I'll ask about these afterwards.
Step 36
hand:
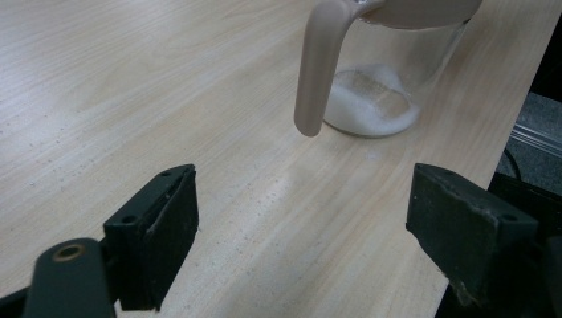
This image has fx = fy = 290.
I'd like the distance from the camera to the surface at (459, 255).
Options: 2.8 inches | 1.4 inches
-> 2.8 inches
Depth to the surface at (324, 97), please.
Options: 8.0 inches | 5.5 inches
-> 5.5 inches
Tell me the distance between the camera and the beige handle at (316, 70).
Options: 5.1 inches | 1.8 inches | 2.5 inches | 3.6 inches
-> 5.1 inches
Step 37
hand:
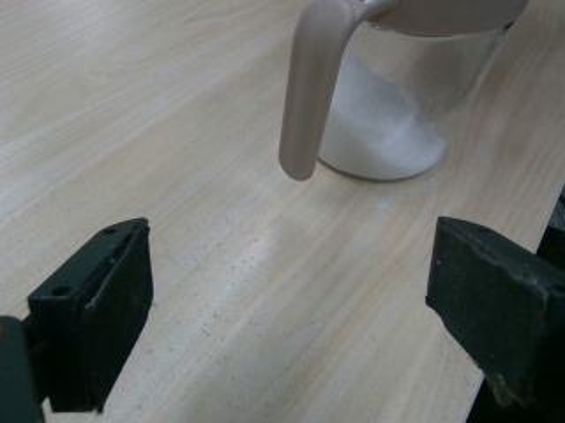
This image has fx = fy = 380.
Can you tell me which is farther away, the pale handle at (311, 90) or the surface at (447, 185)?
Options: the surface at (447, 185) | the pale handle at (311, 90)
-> the surface at (447, 185)
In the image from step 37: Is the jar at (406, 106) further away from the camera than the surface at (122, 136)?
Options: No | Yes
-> No
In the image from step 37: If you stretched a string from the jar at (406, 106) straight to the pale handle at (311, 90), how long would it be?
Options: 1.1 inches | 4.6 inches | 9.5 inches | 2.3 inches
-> 2.3 inches
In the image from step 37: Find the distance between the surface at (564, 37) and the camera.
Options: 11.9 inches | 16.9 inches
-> 11.9 inches
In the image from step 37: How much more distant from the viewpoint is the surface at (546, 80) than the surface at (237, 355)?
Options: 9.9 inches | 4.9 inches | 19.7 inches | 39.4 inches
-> 4.9 inches
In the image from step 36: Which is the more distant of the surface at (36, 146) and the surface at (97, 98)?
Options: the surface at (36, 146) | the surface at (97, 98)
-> the surface at (97, 98)
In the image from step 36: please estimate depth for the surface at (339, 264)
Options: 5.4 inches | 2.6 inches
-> 5.4 inches
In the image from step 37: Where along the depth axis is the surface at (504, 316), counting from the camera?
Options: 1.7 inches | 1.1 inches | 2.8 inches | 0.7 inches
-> 2.8 inches
